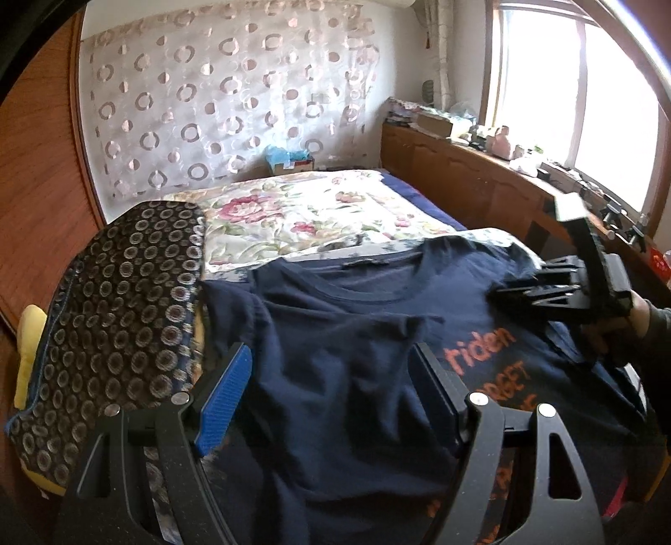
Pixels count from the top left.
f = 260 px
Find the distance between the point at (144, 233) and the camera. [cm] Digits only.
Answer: 21.6
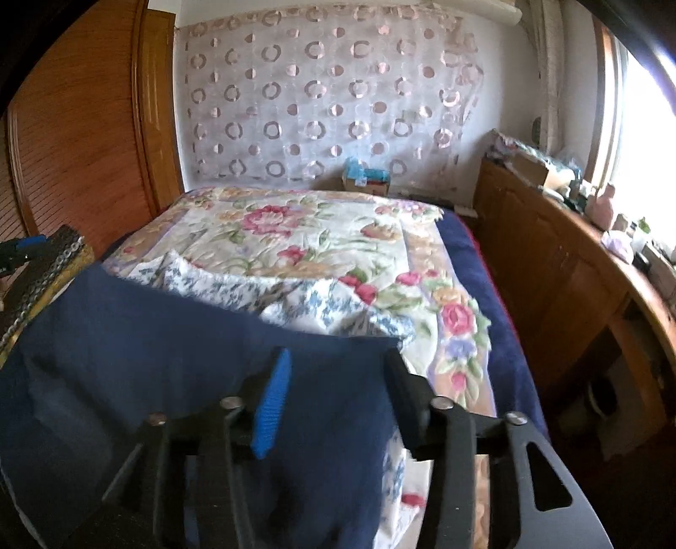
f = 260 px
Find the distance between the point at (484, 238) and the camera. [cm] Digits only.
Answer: 158.0
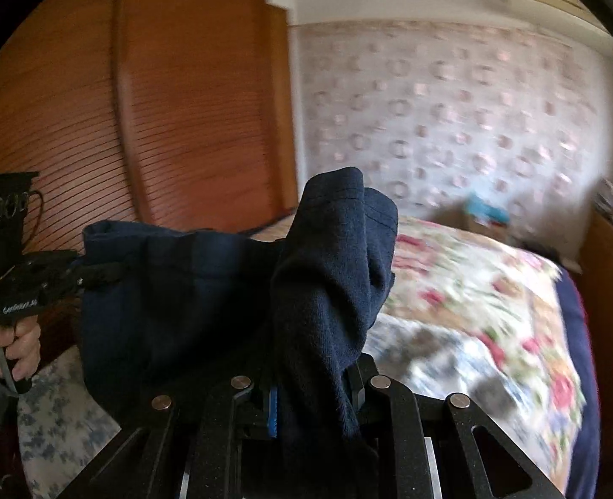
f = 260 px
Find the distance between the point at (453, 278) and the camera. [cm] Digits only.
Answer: 90.0
